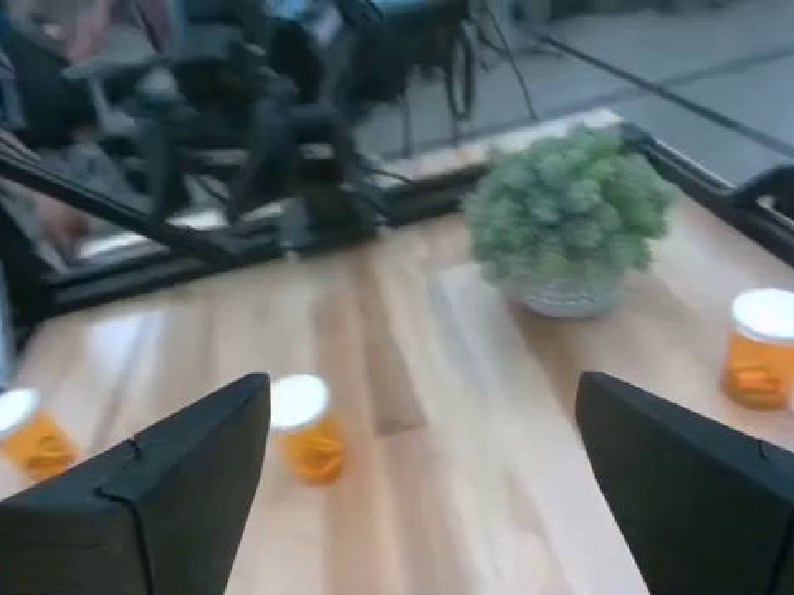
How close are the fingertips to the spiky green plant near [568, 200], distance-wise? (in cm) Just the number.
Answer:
29.3
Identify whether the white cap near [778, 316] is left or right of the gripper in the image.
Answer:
right
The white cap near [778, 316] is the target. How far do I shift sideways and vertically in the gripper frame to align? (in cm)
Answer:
right by 22.4; down by 6.1
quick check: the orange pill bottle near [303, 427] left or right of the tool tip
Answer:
left
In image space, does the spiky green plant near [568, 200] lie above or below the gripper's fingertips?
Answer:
above
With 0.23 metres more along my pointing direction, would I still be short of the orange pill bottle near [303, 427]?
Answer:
no
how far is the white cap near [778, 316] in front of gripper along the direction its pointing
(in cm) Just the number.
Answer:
19.2
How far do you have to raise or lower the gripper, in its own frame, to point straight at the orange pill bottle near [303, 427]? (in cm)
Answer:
down by 13.2
